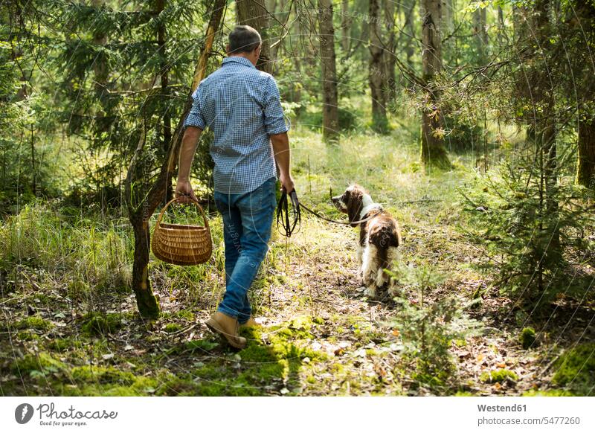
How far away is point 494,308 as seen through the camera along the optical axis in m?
4.43

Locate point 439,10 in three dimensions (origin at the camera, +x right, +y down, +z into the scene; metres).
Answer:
(2.48, -3.60, 9.14)

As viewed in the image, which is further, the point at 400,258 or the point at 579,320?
the point at 400,258

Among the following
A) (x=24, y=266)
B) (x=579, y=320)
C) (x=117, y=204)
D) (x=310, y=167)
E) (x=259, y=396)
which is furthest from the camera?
(x=310, y=167)

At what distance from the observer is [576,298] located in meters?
4.11

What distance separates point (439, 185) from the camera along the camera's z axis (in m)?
8.31

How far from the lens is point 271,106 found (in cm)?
373

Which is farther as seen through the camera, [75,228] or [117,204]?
[117,204]

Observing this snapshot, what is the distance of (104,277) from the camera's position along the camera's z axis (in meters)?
4.87

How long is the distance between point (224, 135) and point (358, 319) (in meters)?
1.98

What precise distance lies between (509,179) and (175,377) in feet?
10.2

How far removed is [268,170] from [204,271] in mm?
1739

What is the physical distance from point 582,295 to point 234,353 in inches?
103

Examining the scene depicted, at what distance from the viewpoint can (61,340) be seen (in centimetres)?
390

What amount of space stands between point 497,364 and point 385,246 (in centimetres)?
167

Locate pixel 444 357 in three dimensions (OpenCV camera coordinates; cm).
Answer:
(98, 94, 347)

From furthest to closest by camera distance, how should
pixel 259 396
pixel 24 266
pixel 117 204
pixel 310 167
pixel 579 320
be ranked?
1. pixel 310 167
2. pixel 117 204
3. pixel 24 266
4. pixel 579 320
5. pixel 259 396

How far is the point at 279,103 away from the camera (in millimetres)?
3732

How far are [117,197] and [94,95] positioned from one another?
5.07 ft

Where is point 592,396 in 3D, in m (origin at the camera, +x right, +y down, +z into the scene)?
(1.81, 1.11, 3.20)

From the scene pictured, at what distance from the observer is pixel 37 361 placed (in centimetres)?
348

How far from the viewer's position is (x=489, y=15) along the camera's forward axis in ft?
87.2

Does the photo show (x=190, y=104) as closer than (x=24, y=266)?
Yes
